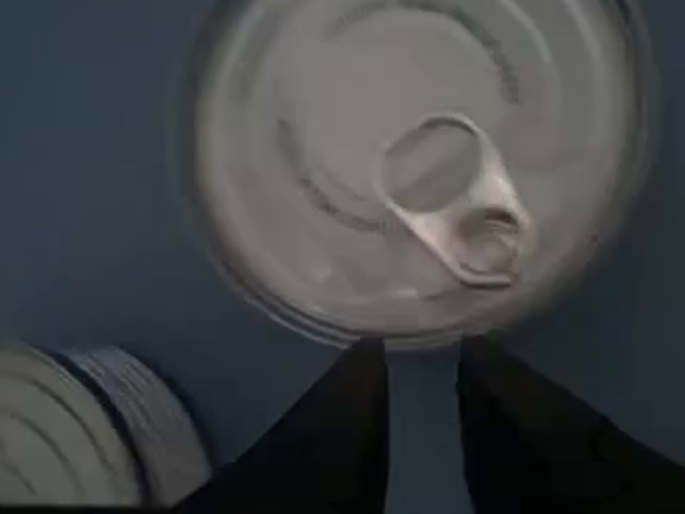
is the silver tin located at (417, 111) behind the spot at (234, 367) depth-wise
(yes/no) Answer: No
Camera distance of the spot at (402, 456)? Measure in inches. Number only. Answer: 5.7
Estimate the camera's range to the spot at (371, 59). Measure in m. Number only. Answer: 0.117
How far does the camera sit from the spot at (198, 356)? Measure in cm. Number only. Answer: 16.0
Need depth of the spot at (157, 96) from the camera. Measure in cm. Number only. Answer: 17.1
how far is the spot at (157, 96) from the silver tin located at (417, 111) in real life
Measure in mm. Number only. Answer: 84
